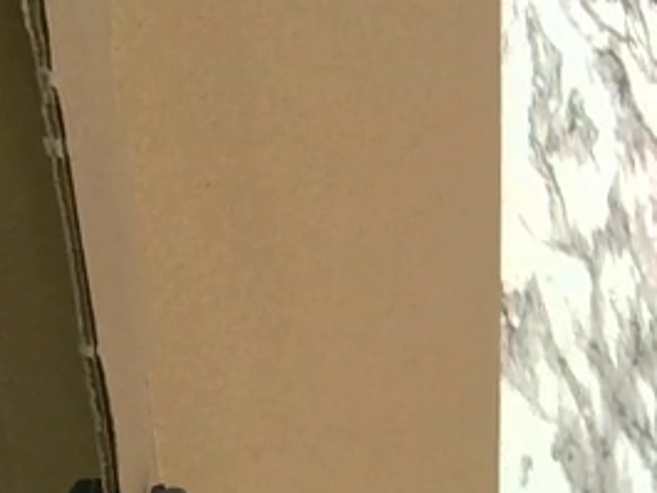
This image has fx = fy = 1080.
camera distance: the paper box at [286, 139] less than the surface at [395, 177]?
Yes
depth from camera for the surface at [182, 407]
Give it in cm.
Around 18.3 cm
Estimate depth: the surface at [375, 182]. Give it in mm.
Around 254 mm
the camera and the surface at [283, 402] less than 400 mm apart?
Yes
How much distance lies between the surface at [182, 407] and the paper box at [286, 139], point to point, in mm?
Around 60 mm
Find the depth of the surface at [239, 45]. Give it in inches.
Around 7.8 in
